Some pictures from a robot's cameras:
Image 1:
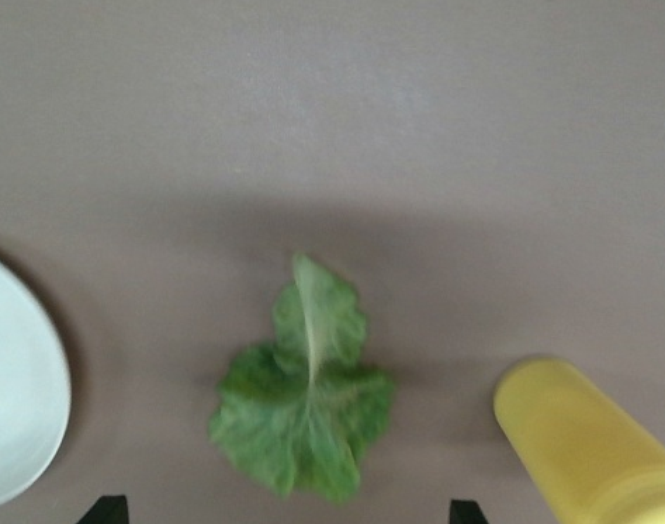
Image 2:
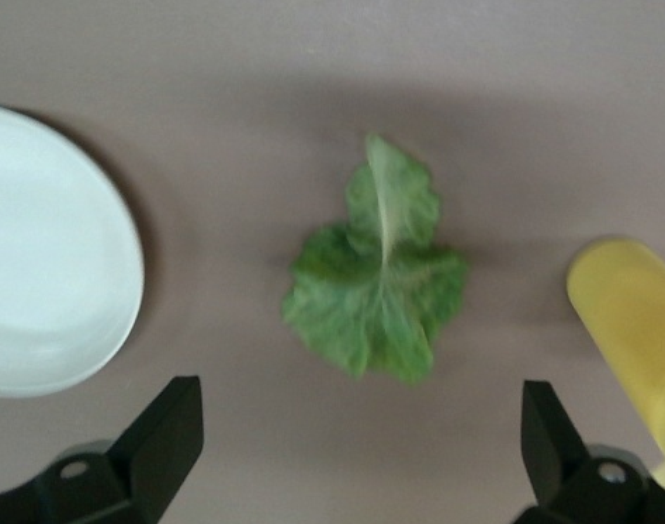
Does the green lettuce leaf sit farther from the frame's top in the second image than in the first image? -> No.
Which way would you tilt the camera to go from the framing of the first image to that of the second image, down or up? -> Down.
